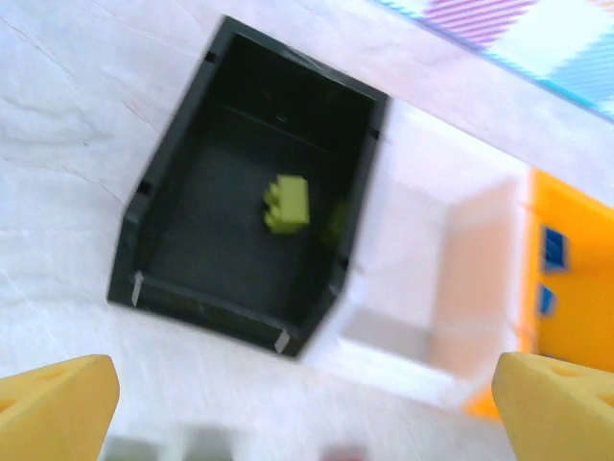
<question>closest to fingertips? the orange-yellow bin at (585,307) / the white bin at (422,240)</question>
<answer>white bin</answer>
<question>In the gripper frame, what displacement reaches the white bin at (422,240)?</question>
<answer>10.4 cm right / 7.7 cm down / 22.0 cm forward</answer>
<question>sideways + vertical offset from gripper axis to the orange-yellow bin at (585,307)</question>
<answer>24.1 cm right / 12.5 cm down</answer>
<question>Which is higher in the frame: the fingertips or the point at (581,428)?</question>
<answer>the fingertips</answer>
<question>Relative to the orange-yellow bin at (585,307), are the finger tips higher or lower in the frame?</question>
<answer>lower</answer>
